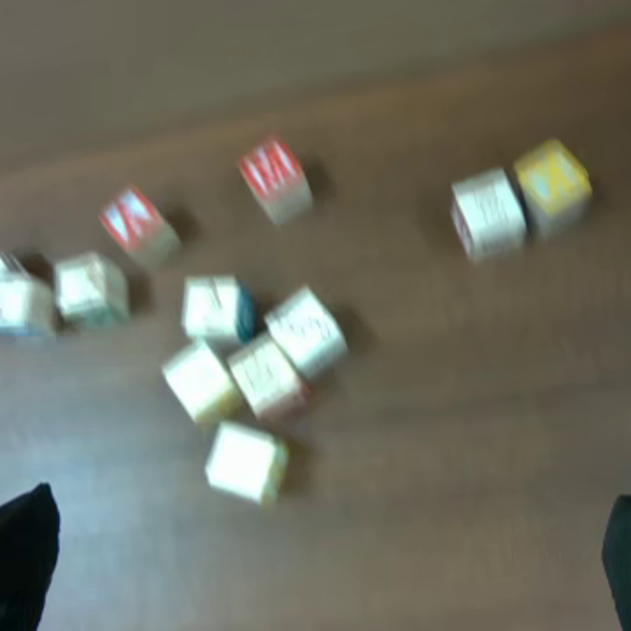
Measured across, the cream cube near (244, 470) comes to 4cm.
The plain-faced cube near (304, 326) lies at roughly 31cm from the camera.
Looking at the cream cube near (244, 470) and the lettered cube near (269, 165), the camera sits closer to the cream cube.
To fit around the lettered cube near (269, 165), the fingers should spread 3cm.
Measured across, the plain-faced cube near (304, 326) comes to 4cm.
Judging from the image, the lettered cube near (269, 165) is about 5cm long.
